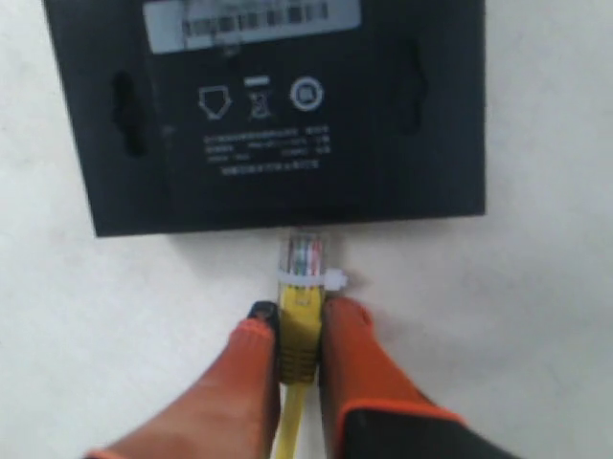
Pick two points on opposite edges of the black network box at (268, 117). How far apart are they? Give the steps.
Real size ≈ 7.9 cm
Opposite edges: (70, 118), (483, 116)
Apparent size = √((483 - 70)² + (118 - 116)²) = 413 px
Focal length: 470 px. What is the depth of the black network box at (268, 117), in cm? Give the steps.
Distance = focal length · real size / apparent size = 470 · 7.9 / 413 = 9.0 cm
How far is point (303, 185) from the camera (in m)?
0.092
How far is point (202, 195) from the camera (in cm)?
9.5
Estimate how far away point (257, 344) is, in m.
0.092
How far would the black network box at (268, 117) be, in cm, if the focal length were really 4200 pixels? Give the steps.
Distance = focal length · real size / apparent size = 4200 · 7.9 / 413 = 80.3 cm
